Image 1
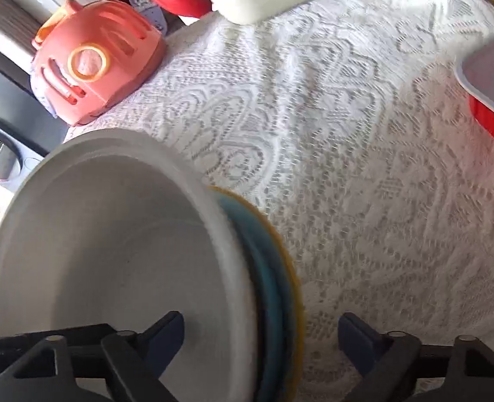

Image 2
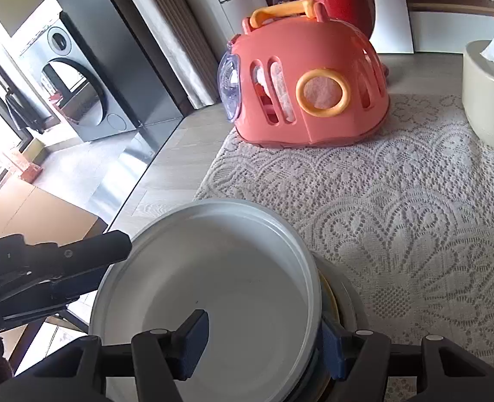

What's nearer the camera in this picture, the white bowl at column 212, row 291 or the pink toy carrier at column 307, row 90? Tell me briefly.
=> The white bowl is closer to the camera.
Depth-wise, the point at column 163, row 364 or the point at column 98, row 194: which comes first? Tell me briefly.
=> The point at column 163, row 364 is nearer.
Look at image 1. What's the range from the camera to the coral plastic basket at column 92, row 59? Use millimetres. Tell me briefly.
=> I'd estimate 374 mm.
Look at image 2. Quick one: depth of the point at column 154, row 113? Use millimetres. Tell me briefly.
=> It's about 1619 mm away.
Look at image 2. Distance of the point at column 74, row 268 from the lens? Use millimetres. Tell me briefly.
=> It's about 154 mm away.
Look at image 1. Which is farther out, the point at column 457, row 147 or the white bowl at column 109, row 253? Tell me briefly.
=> The point at column 457, row 147 lies farther out.
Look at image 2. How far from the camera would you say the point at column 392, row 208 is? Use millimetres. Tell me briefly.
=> It's about 309 mm away.
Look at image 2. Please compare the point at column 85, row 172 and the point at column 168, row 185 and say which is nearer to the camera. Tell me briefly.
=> Pretty sure it's the point at column 168, row 185.
